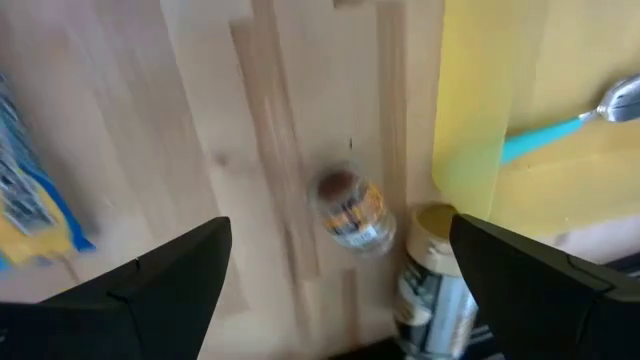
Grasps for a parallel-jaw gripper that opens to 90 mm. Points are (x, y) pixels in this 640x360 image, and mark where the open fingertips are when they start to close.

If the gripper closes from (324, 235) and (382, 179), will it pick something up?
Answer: Yes

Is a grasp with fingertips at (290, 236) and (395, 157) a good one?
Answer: Yes

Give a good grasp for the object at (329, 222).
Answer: [[320, 239], [385, 174]]

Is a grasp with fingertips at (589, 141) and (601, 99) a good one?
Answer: No

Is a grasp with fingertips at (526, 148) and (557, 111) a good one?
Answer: No

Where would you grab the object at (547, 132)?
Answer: [[541, 110], [542, 149]]

